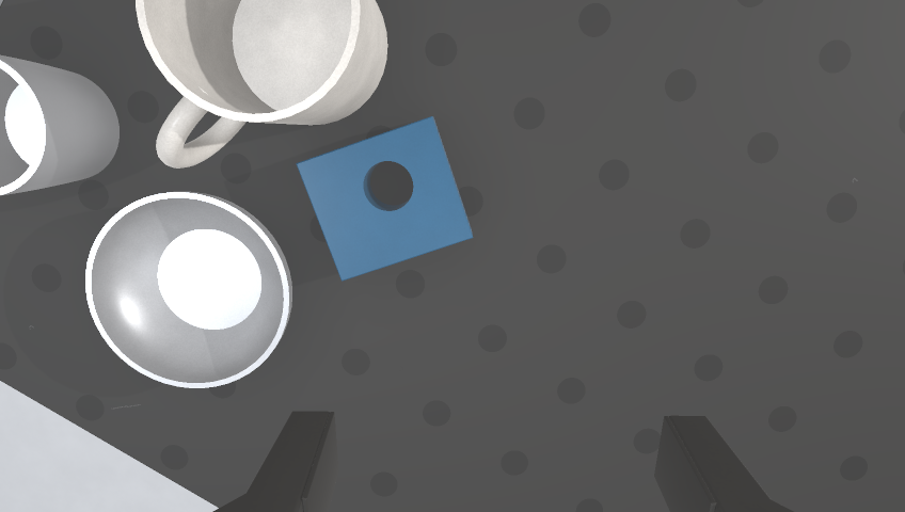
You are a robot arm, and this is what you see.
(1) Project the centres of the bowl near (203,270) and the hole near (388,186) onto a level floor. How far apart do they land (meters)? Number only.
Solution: 0.11
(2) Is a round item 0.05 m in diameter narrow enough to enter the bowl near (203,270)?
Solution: Yes.
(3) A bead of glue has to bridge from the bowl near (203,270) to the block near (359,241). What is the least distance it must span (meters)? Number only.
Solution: 0.02
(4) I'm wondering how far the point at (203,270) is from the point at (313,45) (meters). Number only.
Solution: 0.13
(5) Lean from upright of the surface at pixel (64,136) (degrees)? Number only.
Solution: 1
